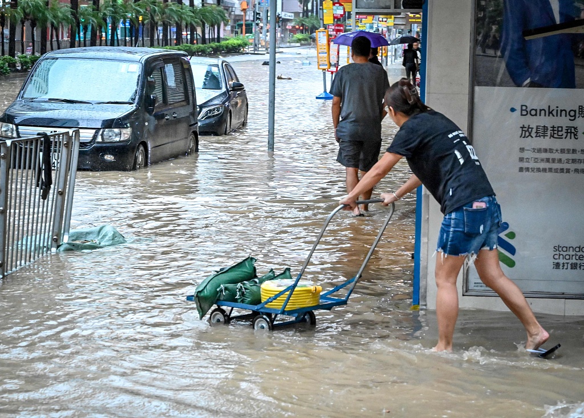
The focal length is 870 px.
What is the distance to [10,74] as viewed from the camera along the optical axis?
127 feet

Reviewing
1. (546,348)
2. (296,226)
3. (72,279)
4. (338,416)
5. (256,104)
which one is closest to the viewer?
(338,416)

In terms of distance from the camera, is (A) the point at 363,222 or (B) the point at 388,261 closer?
(B) the point at 388,261

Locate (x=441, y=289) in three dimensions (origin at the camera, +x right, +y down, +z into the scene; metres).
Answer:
(0.89, 0.48, 5.21)

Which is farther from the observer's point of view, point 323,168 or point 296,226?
point 323,168

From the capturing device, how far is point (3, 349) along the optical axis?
212 inches

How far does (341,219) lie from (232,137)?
875 cm

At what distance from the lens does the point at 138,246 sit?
27.4 ft

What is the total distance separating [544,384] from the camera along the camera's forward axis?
4789mm

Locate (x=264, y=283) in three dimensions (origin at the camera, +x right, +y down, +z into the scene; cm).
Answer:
(-18, 50, 584)

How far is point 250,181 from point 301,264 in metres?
5.08

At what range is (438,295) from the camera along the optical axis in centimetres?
522

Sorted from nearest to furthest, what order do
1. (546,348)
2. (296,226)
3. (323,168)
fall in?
(546,348), (296,226), (323,168)

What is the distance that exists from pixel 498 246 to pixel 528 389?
1.63m

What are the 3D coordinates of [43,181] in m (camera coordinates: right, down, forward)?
(-2.12, -0.24, 7.45)

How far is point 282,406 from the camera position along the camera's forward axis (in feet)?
14.6

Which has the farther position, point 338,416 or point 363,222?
point 363,222

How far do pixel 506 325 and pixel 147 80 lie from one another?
8.50 m

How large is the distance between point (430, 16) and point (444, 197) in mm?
1508

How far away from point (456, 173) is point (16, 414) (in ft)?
8.97

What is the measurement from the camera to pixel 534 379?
487 cm

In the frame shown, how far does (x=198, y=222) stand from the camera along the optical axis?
9578 mm

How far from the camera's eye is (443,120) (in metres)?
5.15
